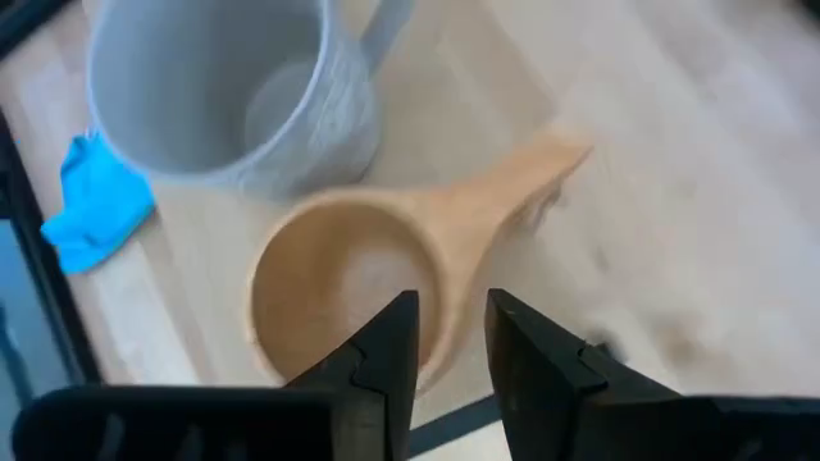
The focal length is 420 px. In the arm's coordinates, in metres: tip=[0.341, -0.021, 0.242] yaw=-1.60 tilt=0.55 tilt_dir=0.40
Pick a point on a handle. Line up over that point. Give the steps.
Handle: pixel (379, 39)
Where the gripper would land: (499, 299)
Offset right in the image ≈ -0.043 m
Offset up in the image ≈ 0.124 m
Image right, in the arm's axes = (cos(yaw), sin(yaw)) = (cos(-1.60), sin(-1.60)) = (-0.029, -1.000)
Image up, in the arm's axes = (-sin(yaw), cos(yaw)) = (1.000, -0.029)
Move = offset right × image right + offset up × image up = -0.043 × (-0.029, -1.000) + 0.124 × (1.000, -0.029) = (0.125, 0.039) m
New position = tip + move = (0.341, -0.021) + (0.125, 0.039) = (0.466, 0.018) m
Length of the move = √(0.125² + 0.039²) = 0.131 m
Lined up already (within 0.02 m)? 0.131 ≥ 0.02, so no
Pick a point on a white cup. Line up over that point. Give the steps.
White cup: pixel (232, 95)
Where the gripper would land: (499, 299)
Offset right in the image ≈ -0.129 m
Offset up in the image ≈ 0.109 m
Image right, in the arm's axes = (cos(yaw), sin(yaw)) = (cos(-1.60), sin(-1.60)) = (-0.029, -1.000)
Image up, in the arm's axes = (-sin(yaw), cos(yaw)) = (1.000, -0.029)
Move = offset right × image right + offset up × image up = -0.129 × (-0.029, -1.000) + 0.109 × (1.000, -0.029) = (0.113, 0.126) m
New position = tip + move = (0.341, -0.021) + (0.113, 0.126) = (0.454, 0.105) m
Length of the move = √(0.113² + 0.126²) = 0.169 m
Lined up already (within 0.02 m)? 0.169 ≥ 0.02, so no
